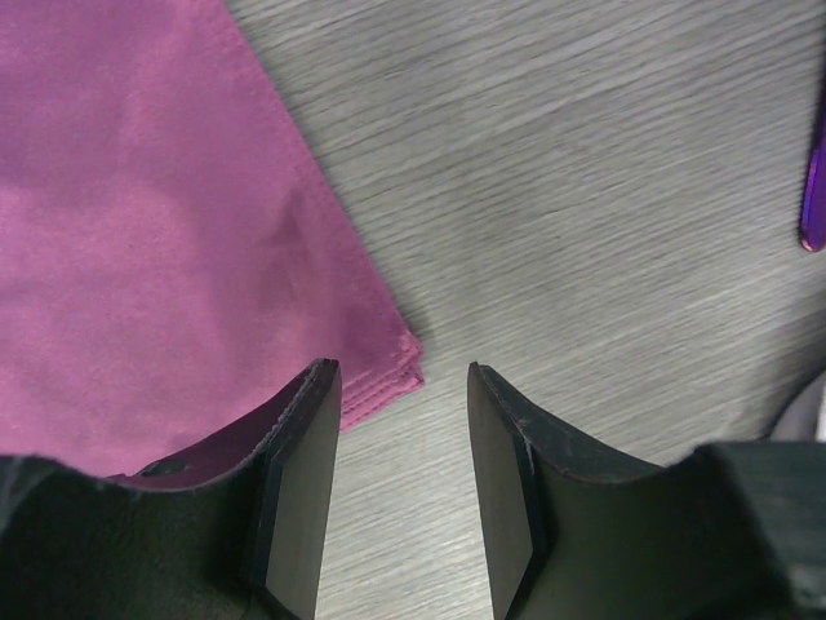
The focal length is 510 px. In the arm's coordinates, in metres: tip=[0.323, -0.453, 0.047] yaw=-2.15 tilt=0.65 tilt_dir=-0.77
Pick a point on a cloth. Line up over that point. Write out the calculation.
Cloth: at (185, 264)
Where the gripper would land: (391, 346)
Offset right in the image ≈ -0.065 m
Offset up in the image ≈ 0.030 m
Image right, in the arm's axes = (cos(yaw), sin(yaw)) = (cos(-2.15), sin(-2.15)) = (-0.547, -0.837)
Image up, in the arm's axes = (-sin(yaw), cos(yaw)) = (0.837, -0.547)
Move = offset right * image right + offset up * image up = -0.065 * (-0.547, -0.837) + 0.030 * (0.837, -0.547) = (0.061, 0.038) m
New position = tip + move = (0.323, -0.453) + (0.061, 0.038) = (0.384, -0.415) m
Length of the move = sqrt(0.061^2 + 0.038^2) = 0.072 m
Lined up before the move (within 0.02 m)? 0.072 >= 0.02, so no
